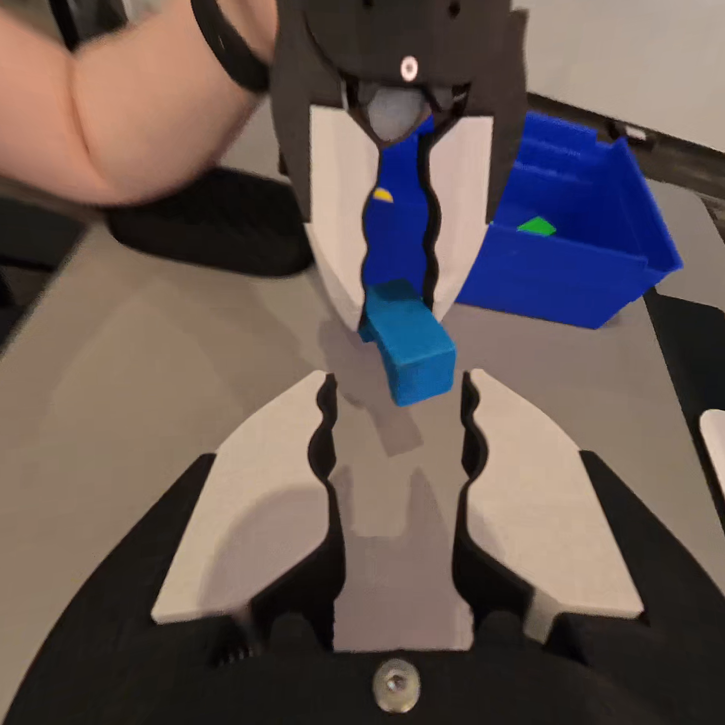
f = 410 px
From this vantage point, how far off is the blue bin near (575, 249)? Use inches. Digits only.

13.1

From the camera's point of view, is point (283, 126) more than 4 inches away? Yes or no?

Yes

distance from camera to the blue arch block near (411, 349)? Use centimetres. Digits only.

18.4

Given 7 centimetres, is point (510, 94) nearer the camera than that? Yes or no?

No

